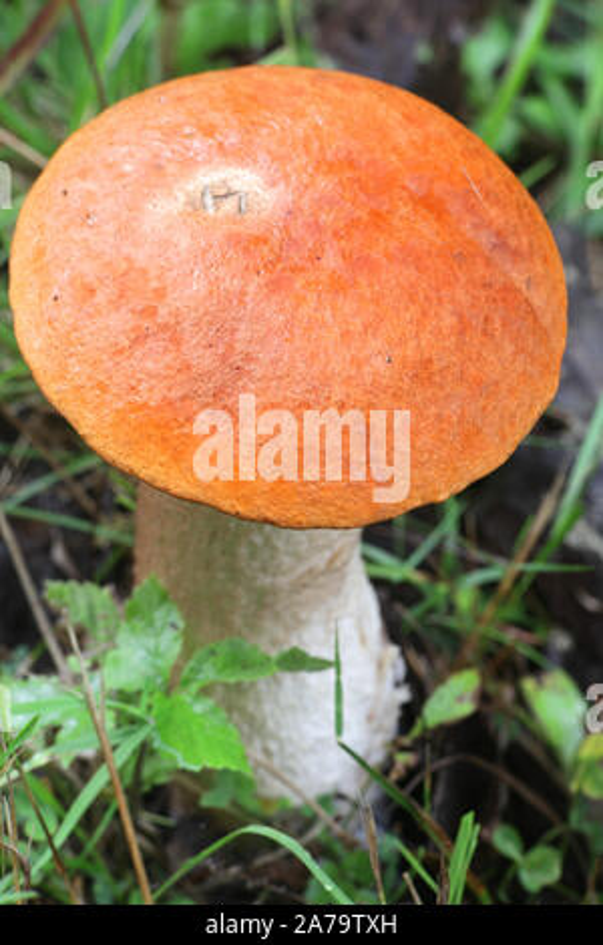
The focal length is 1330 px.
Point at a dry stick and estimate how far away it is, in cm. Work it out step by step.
Location: (113, 777)
Endpoints: (69, 624), (149, 903)
Span in pixels = √((149 − 69)² + (903 − 624)²) = 290 px
True span ≈ 5.3 cm
Depth = focal length × true span / span in pixels = 1330 × 5.3 / 290 = 24.3 cm
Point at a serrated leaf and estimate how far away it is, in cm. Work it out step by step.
Location: (145, 640)
Endpoints: (129, 690), (161, 588)
Span in pixels = √((161 − 129)² + (690 − 588)²) = 107 px
True span ≈ 2.0 cm
Depth = focal length × true span / span in pixels = 1330 × 2.0 / 107 = 24.9 cm
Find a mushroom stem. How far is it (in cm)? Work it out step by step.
Location: (278, 620)
Endpoints: (145, 487), (370, 761)
Span in pixels = √((370 − 145)² + (761 − 487)²) = 355 px
True span ≈ 7.2 cm
Depth = focal length × true span / span in pixels = 1330 × 7.2 / 355 = 27.0 cm
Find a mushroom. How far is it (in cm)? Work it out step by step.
Location: (288, 356)
Endpoints: (258, 67), (330, 791)
Span in pixels = √((330 − 258)² + (791 − 67)²) = 728 px
True span ≈ 12.0 cm
Depth = focal length × true span / span in pixels = 1330 × 12.0 / 728 = 21.9 cm
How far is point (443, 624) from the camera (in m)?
0.338
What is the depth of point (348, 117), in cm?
23.3
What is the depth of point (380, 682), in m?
0.297
